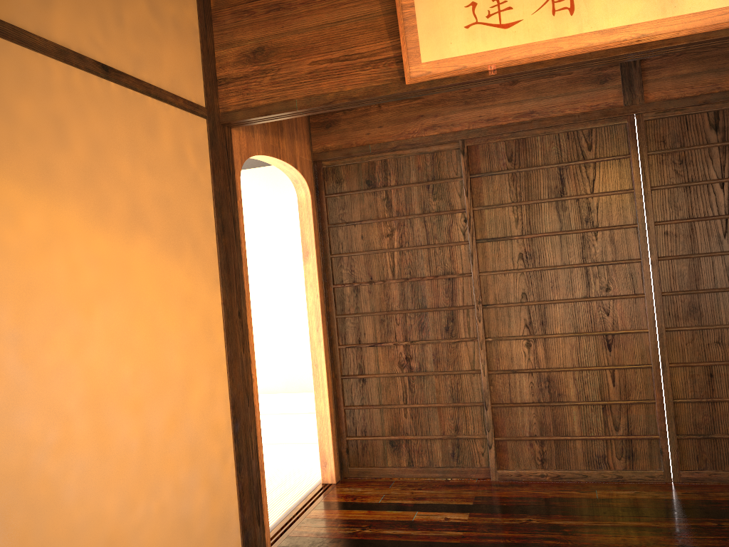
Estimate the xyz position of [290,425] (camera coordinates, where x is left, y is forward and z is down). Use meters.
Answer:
(0.65, 5.52, 1.49)

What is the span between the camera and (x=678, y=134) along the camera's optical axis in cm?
340

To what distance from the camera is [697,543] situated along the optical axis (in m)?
2.68

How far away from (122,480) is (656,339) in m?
2.75

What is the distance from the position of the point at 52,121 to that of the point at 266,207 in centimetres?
537

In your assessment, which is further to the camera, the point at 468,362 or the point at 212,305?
the point at 468,362

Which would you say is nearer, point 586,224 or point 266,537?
point 266,537

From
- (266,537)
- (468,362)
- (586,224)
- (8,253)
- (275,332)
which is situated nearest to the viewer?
(8,253)

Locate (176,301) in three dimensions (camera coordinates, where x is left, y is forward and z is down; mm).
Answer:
(722, 2428, 178)

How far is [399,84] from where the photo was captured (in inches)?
104

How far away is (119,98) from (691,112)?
9.37ft

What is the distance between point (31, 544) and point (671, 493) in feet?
9.67

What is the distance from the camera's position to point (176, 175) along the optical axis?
8.22 ft

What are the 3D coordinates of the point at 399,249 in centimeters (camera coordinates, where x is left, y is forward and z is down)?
(-21, 387, -3)

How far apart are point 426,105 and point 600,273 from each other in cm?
140

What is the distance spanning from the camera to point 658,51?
2.39 metres

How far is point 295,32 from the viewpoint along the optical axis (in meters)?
2.77

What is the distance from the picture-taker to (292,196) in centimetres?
717

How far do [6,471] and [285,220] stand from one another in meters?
5.65

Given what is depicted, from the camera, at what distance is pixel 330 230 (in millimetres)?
4018

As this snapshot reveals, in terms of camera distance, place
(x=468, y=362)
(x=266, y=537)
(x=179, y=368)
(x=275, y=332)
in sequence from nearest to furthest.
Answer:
1. (x=179, y=368)
2. (x=266, y=537)
3. (x=468, y=362)
4. (x=275, y=332)

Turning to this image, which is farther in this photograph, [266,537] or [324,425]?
[324,425]

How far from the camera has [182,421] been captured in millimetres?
2390
